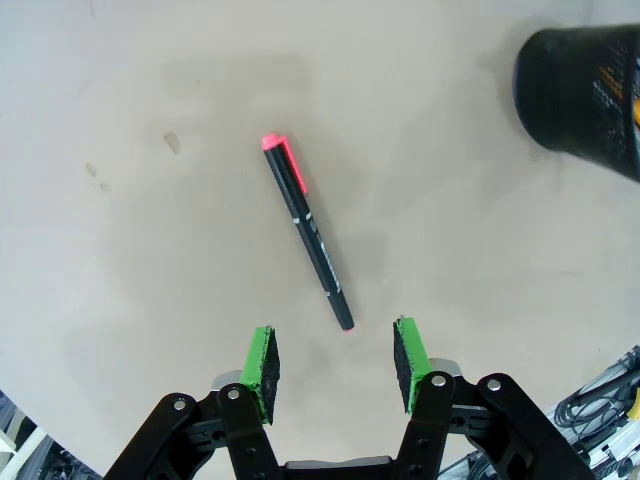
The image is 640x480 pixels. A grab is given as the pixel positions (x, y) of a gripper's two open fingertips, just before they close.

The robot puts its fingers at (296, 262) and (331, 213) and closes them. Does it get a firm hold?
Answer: No

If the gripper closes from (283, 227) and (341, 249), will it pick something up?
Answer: No

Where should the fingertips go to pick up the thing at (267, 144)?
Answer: [[288, 250], [341, 231]]

